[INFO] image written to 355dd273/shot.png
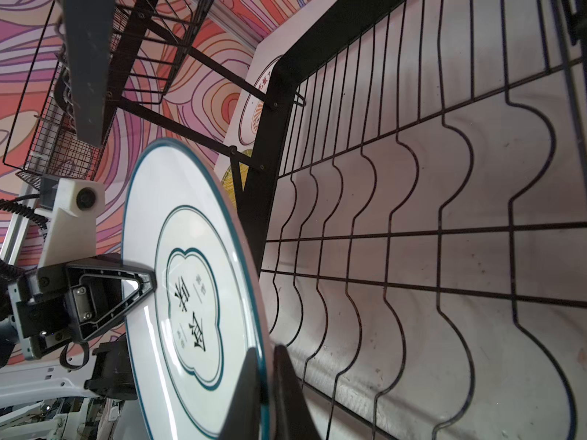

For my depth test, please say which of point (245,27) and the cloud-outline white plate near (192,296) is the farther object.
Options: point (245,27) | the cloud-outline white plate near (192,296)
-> point (245,27)
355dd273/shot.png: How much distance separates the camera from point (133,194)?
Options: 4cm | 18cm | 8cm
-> 18cm
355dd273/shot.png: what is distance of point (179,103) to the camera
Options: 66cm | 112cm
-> 66cm
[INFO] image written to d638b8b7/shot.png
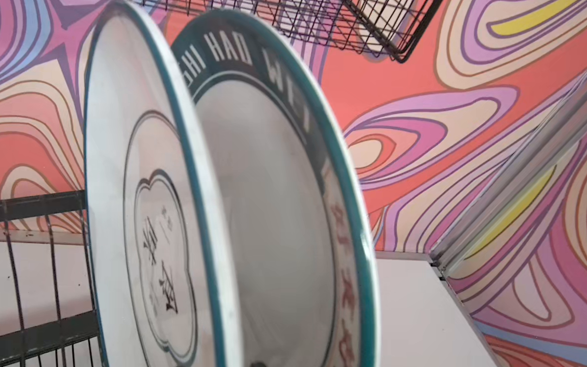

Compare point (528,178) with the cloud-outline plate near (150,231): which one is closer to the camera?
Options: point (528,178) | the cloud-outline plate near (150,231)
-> the cloud-outline plate near (150,231)
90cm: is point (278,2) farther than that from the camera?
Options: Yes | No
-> No
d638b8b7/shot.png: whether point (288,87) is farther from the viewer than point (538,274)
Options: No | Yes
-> No
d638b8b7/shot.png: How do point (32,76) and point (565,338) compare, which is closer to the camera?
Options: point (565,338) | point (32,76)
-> point (32,76)
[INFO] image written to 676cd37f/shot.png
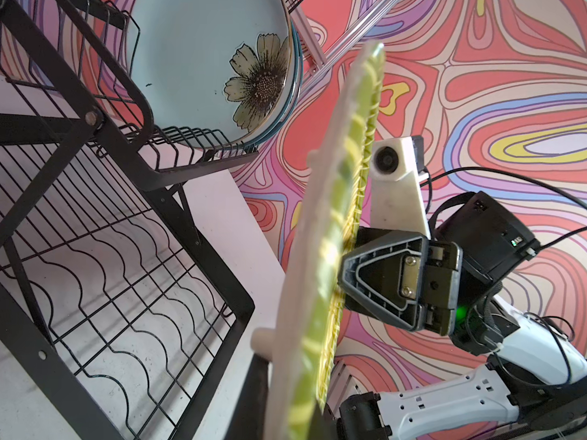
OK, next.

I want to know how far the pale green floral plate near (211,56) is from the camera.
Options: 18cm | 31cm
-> 31cm
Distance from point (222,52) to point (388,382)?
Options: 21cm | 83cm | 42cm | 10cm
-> 83cm
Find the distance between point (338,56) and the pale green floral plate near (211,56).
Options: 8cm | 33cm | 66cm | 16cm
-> 66cm
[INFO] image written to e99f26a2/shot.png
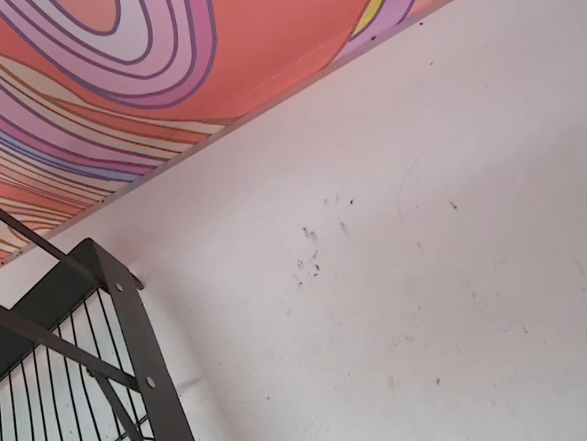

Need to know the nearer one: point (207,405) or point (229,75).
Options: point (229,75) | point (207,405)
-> point (207,405)
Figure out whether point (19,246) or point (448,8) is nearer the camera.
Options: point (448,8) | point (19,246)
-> point (448,8)
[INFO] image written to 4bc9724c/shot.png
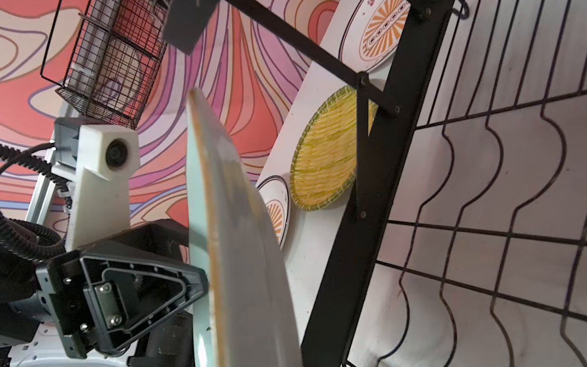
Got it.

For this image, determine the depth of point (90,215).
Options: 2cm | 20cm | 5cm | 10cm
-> 20cm
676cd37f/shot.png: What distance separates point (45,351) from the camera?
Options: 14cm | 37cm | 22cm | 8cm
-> 22cm
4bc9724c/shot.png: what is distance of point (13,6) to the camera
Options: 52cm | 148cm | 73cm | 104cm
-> 52cm
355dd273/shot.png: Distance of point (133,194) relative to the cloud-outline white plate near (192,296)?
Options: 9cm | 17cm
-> 9cm
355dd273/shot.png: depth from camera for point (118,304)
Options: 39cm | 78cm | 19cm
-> 19cm
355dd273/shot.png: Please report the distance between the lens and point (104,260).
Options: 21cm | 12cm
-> 21cm
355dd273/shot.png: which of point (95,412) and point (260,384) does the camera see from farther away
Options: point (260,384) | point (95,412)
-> point (95,412)
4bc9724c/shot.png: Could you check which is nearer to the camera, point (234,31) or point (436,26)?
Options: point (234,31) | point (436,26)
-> point (436,26)
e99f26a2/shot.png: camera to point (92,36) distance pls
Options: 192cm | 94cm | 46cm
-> 46cm
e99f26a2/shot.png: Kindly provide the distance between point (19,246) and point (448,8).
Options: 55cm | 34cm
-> 55cm
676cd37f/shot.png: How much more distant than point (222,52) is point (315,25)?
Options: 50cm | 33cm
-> 50cm
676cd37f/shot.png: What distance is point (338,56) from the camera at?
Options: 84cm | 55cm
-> 84cm
